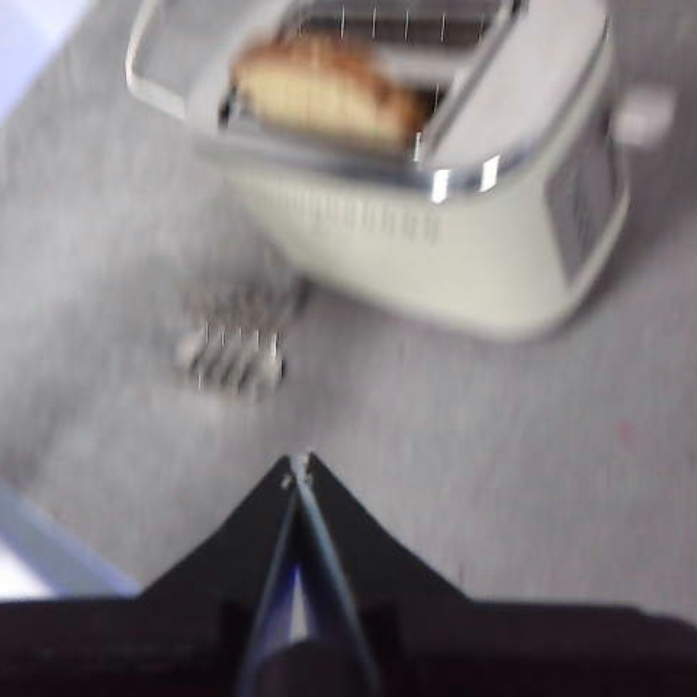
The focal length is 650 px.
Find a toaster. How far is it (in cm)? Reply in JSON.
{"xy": [482, 228], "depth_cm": 32.8}
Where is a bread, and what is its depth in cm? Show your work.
Location: (311, 83)
Opposite edges: (233, 65), (424, 107)
Apparent span = √((424 − 233)² + (107 − 65)²) = 196 px
Physical span ≈ 10.8 cm
Distance = focal length × physical span ÷ apparent span = 650 × 10.8 ÷ 196 = 35.8 cm
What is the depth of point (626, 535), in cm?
36.7
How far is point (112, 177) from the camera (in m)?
0.74
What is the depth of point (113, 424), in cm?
57.5
